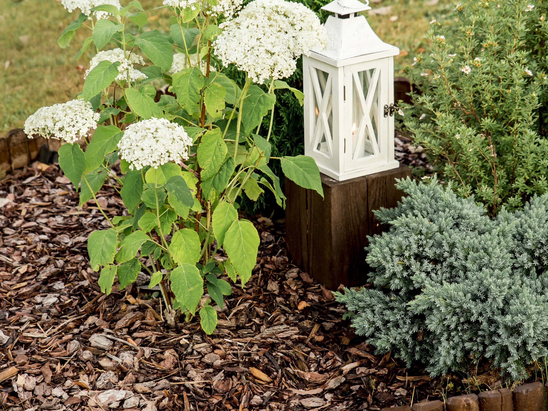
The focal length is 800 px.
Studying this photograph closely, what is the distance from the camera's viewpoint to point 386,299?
3501mm

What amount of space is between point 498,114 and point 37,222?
2.63m

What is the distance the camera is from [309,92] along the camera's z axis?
3.98 meters

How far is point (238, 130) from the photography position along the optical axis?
319cm

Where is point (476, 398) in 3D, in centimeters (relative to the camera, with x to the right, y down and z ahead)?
(73, 70, 290)

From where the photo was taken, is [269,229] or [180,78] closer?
[180,78]

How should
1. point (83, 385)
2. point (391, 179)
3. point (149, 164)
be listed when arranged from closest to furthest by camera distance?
point (149, 164) < point (83, 385) < point (391, 179)

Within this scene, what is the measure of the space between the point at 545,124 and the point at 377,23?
115 inches

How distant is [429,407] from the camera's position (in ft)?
9.41

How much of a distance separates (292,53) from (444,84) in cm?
123

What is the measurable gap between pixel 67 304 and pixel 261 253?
3.47 ft

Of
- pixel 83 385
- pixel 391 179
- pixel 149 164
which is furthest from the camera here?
pixel 391 179

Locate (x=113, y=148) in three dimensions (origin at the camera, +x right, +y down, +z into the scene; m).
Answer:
(-0.64, -0.23, 3.15)

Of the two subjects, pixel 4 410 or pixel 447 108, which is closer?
pixel 4 410

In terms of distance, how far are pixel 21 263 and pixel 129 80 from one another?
4.87 feet

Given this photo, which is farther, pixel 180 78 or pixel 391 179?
pixel 391 179

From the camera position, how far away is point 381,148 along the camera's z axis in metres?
3.98

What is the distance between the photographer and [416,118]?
4.38m

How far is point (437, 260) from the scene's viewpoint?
11.4 feet

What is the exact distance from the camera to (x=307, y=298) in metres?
3.94

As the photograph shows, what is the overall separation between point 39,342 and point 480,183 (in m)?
2.23

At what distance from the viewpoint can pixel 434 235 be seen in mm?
3445

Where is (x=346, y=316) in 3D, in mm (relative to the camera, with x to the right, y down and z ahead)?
(329, 503, 3621)
